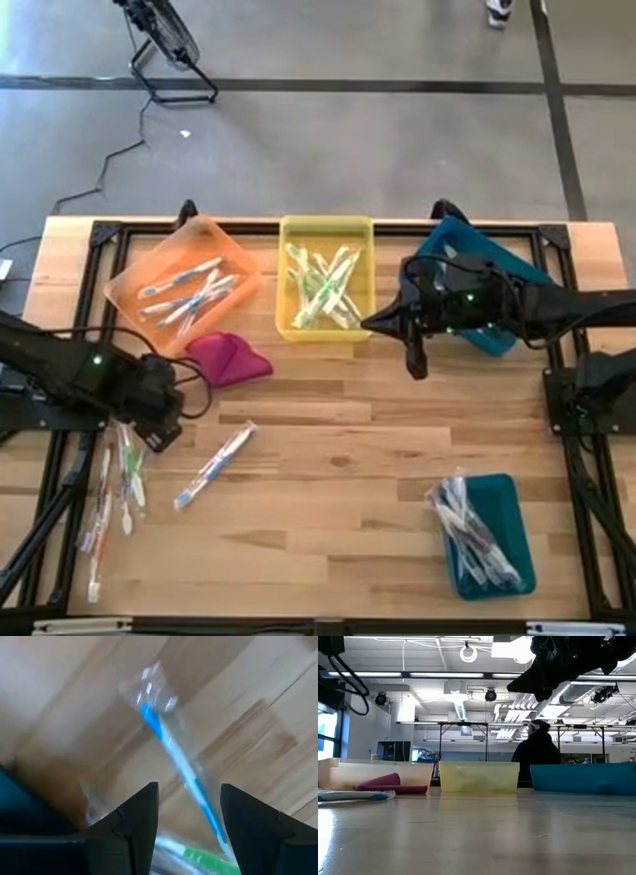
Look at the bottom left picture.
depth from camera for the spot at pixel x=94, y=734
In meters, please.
The depth of the spot at pixel x=94, y=734 is 0.157 m.
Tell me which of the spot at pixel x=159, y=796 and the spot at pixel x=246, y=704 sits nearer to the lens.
Out of the spot at pixel x=159, y=796 and the spot at pixel x=246, y=704, closest to the camera is the spot at pixel x=246, y=704.
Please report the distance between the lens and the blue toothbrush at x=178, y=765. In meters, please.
Seen from the camera, the blue toothbrush at x=178, y=765 lies at a depth of 0.161 m.
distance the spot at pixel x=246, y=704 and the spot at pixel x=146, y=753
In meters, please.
Between the spot at pixel x=246, y=704 and the spot at pixel x=146, y=753, the distance is 0.079 m.
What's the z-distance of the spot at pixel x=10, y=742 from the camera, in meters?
The depth of the spot at pixel x=10, y=742 is 0.162 m.
